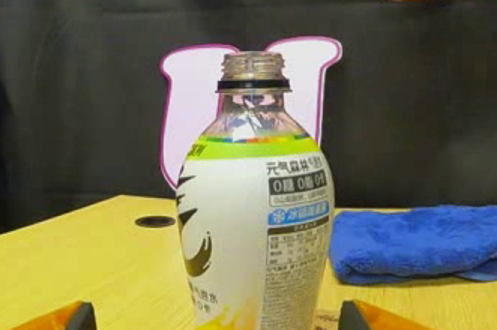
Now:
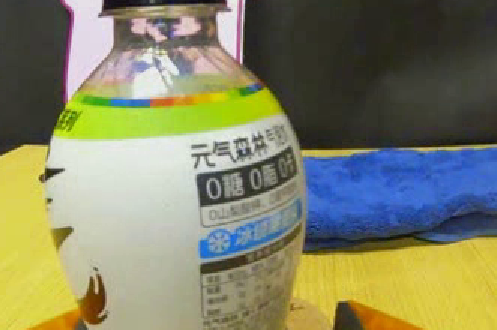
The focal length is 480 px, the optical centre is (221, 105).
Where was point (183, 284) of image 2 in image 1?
[257, 242]
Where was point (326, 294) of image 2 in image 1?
hidden
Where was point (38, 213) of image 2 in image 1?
[134, 249]
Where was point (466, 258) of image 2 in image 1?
out of view
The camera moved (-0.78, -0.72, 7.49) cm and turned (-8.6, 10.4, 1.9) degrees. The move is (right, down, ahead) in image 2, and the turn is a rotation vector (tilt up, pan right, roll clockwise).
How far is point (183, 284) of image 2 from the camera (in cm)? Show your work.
Same point in image 1: (257, 242)
Lens distortion: too large to triangulate
Estimated depth ≈ 8.9 cm
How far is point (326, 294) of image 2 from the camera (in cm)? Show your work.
Same point in image 1: hidden, so can't triangulate
Estimated depth ≈ 26.0 cm
